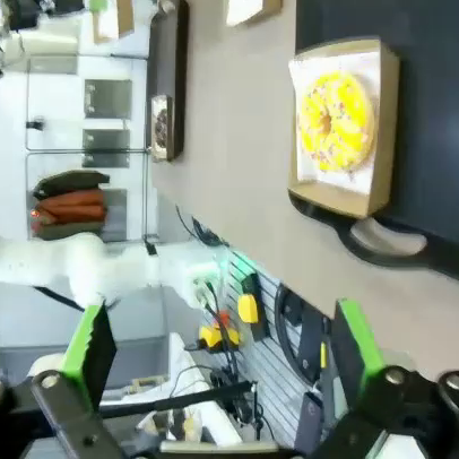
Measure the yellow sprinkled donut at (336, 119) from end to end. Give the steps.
True size ≈ 9.0 cm
Endpoints: (336, 71), (336, 170)
Apparent size = 170 - 71 = 99 px
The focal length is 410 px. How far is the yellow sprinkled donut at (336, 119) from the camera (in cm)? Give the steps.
Distance from the camera = focal length × true size / apparent size = 410 × 9.0 / 99 = 37.3 cm
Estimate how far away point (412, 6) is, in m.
0.292
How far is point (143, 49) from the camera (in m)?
4.100
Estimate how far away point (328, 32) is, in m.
0.401
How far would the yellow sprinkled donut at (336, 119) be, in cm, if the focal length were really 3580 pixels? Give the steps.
Distance from the camera = focal length × true size / apparent size = 3580 × 9.0 / 99 = 325.5 cm
